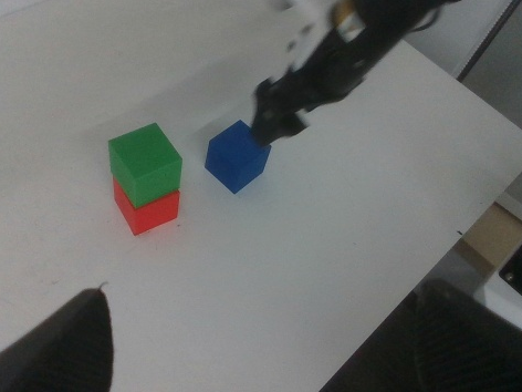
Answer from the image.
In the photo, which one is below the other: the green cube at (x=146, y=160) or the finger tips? the finger tips
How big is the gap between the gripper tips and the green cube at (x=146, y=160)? roughly 347 mm
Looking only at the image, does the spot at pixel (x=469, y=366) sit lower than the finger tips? yes
